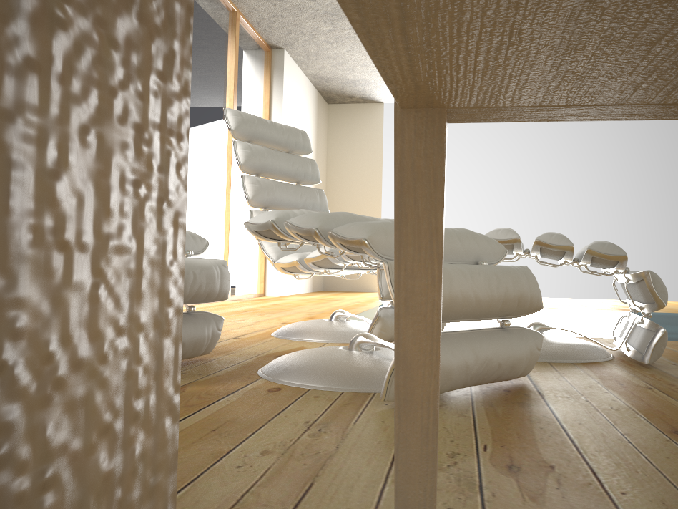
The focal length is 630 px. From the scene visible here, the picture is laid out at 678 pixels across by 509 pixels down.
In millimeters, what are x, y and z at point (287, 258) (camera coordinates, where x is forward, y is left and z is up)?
(2510, 205, -17)

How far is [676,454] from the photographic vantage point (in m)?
1.00

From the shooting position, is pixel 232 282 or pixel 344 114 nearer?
pixel 232 282

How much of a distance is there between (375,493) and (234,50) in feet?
16.3

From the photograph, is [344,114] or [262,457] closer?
[262,457]

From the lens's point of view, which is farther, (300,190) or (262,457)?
(300,190)

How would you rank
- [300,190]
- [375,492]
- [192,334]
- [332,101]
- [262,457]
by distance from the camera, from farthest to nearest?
1. [332,101]
2. [300,190]
3. [192,334]
4. [262,457]
5. [375,492]

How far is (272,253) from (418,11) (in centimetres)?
231

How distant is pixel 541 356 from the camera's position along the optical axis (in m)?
2.04

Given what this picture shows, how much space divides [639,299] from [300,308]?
8.97ft

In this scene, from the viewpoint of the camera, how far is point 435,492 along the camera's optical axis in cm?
44

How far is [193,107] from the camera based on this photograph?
453 cm

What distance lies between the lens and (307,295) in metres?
6.71

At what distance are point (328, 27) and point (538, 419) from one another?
5054 mm

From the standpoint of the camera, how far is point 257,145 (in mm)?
2763

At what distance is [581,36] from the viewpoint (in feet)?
0.94

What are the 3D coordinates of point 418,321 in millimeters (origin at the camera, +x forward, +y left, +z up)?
(433, -54, -45)

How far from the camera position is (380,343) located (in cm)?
165

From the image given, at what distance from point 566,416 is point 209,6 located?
4.39 metres

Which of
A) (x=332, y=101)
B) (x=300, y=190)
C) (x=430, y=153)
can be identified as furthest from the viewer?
(x=332, y=101)

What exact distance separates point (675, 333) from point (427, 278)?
324cm

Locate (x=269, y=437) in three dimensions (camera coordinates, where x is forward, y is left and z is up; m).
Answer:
(1.05, 0.11, -0.30)

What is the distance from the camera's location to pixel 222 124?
16.7 feet
